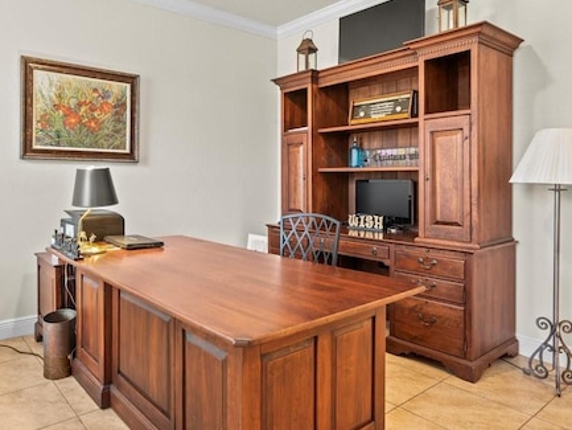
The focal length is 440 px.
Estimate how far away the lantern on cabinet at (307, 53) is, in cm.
405.9
